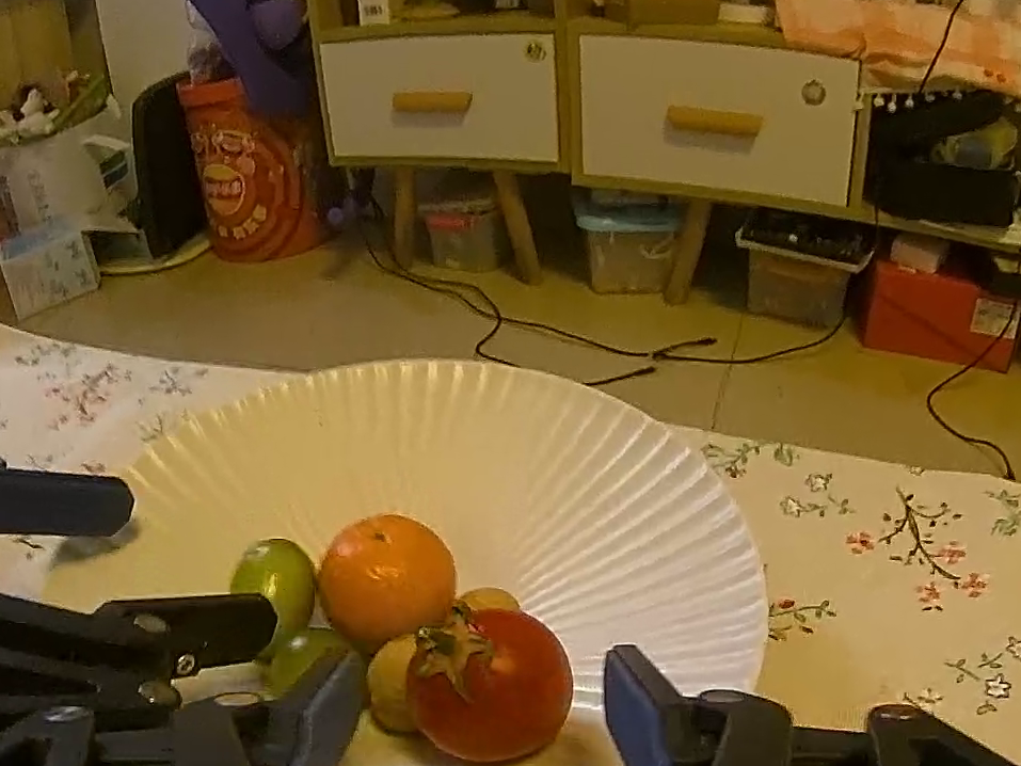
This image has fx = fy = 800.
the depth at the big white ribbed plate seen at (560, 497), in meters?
0.260 m

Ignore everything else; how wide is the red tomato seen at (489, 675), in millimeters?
38 mm

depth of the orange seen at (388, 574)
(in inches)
8.6 in

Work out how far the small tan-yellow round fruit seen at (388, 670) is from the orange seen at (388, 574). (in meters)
0.029 m

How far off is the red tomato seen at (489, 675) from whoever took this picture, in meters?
0.173 m

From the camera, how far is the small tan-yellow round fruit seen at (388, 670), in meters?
0.203 m

